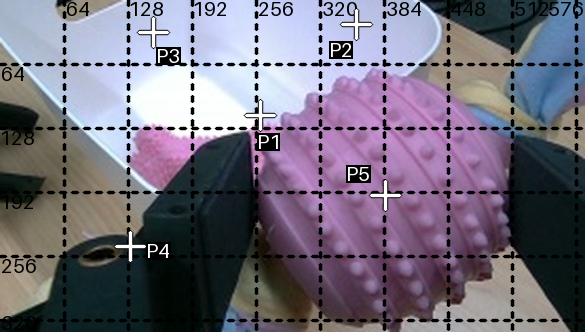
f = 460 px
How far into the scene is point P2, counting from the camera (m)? Depth: 0.310 metres.
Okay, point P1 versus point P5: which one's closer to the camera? It looks like point P5 is nearer.
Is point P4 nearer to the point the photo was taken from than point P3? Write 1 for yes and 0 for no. 1
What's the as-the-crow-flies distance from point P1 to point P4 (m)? I'd say 0.338 metres.
